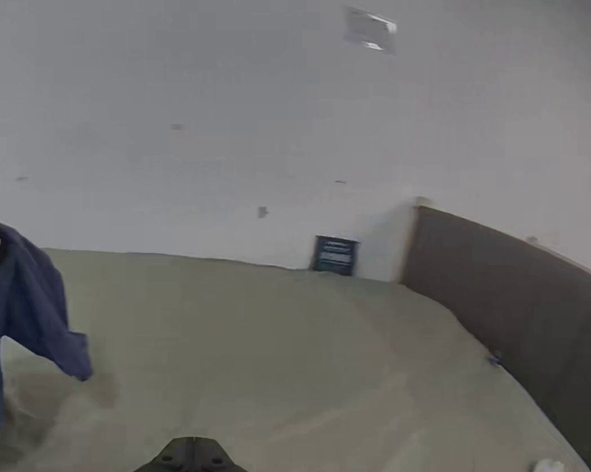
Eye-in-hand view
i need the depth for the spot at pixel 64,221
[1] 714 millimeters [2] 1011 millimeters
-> [2] 1011 millimeters
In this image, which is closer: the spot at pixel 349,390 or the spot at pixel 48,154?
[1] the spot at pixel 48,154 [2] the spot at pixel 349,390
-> [2] the spot at pixel 349,390
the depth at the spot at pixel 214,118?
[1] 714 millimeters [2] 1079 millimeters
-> [2] 1079 millimeters
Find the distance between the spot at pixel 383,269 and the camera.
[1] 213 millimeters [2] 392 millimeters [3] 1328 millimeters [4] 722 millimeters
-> [3] 1328 millimeters
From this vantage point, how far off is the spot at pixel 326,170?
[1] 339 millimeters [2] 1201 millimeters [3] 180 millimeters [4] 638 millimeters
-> [2] 1201 millimeters
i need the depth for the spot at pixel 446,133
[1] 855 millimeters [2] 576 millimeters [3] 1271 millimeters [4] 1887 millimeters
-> [3] 1271 millimeters
